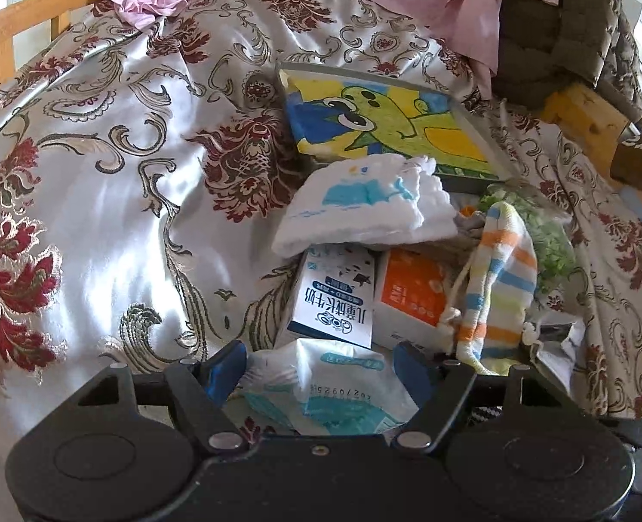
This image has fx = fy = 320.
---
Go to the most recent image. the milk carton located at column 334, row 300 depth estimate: 20.2 cm
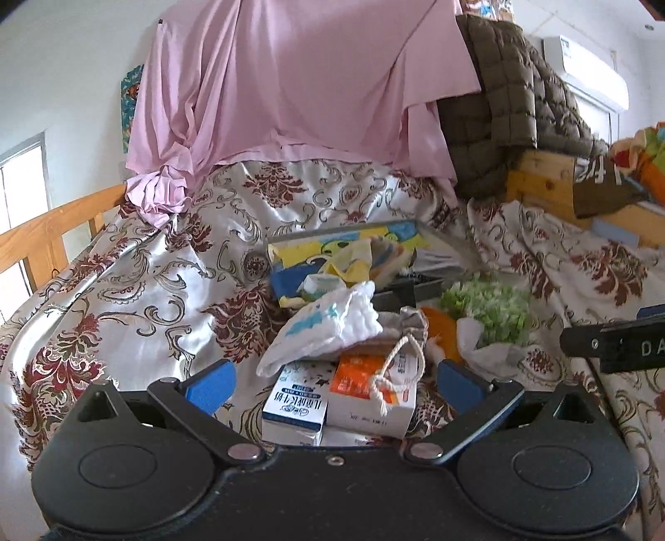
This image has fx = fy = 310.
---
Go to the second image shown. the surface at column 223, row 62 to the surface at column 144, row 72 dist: 33.1 cm
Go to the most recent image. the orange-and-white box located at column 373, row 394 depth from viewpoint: 24.8 cm
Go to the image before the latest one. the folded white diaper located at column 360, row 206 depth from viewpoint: 20.5 cm
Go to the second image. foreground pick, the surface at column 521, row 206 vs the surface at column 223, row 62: The surface at column 521, row 206
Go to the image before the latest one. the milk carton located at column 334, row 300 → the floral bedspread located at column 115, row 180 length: 16.7 cm
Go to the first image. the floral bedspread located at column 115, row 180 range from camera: 17.9 cm
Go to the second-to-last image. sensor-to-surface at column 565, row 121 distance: 57.0 cm
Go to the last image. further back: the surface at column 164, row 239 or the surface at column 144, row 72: The surface at column 144, row 72
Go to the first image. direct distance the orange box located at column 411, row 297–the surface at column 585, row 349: 25.2 cm
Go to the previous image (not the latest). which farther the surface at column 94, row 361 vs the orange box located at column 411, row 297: The orange box located at column 411, row 297
